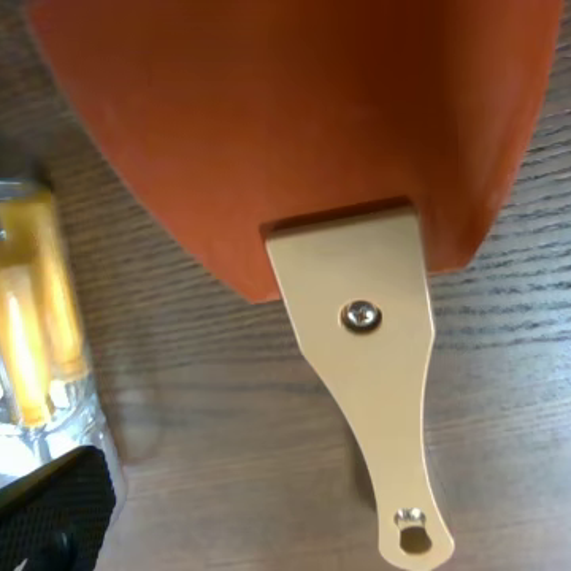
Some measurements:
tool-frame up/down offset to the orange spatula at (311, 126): up 5.7 centimetres
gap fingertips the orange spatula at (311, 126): 6.6 centimetres
